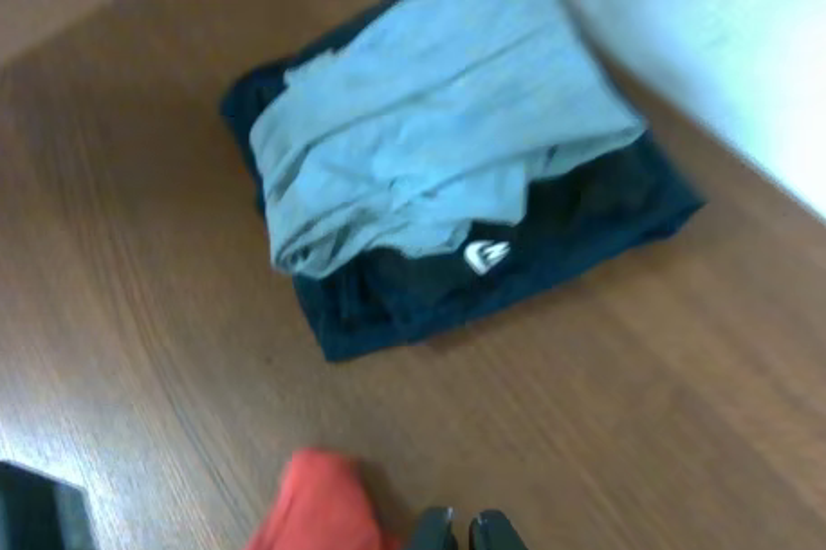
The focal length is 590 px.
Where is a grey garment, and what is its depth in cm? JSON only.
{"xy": [462, 105], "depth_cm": 34.6}
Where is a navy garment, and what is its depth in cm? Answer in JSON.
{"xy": [619, 204], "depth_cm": 35.2}
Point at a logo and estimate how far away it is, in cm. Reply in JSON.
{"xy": [487, 253], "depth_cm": 35.5}
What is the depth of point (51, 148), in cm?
49.9
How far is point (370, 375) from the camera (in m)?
0.377
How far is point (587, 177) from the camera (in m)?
0.354
